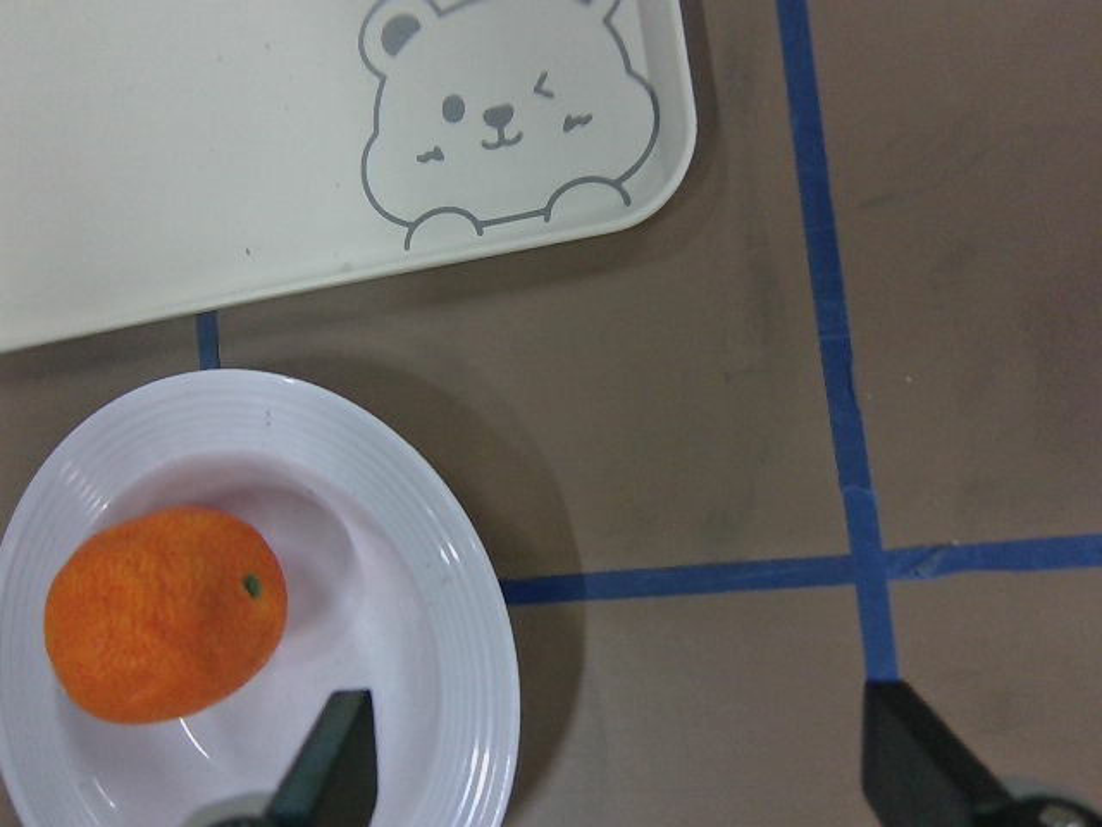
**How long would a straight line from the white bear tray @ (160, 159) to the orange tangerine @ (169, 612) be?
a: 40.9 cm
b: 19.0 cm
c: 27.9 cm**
b

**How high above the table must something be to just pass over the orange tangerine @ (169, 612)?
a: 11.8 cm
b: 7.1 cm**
b

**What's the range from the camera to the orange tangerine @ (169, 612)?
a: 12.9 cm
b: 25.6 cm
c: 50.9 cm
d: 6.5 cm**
b

